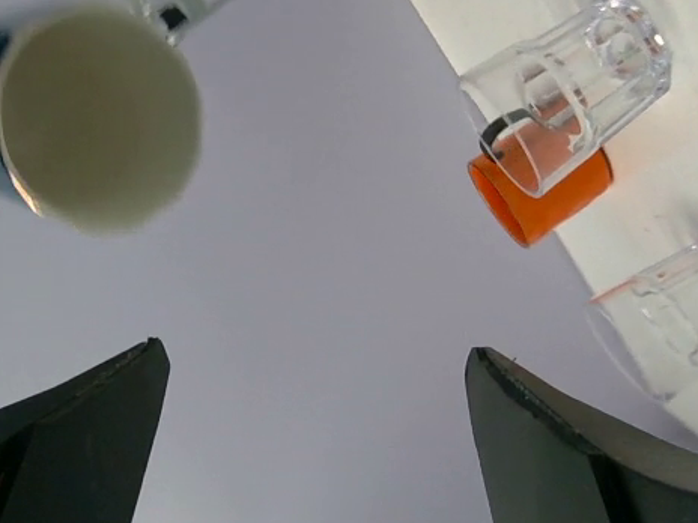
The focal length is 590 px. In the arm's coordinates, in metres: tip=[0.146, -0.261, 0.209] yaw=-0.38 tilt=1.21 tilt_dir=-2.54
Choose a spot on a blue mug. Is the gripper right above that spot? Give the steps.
Blue mug: at (66, 114)
Where the gripper would land: right of the image
Gap right in the image: about -0.108 m
Gap up in the image: about -0.087 m
Image right, in the arm's axes = (cos(yaw), sin(yaw)) = (cos(-0.38), sin(-0.38)) = (0.929, -0.371)
Image up, in the arm's axes = (-sin(yaw), cos(yaw)) = (0.371, 0.929)
Move = gap right * image right + gap up * image up = -0.108 * (0.929, -0.371) + (-0.087) * (0.371, 0.929) = (-0.133, -0.041) m
New position = tip + move = (0.146, -0.261) + (-0.133, -0.041) = (0.013, -0.302) m
Length of the move = sqrt((-0.133)^2 + (-0.041)^2) = 0.139 m
Lined up (within 0.02 m)? 0.139 >= 0.02, so no
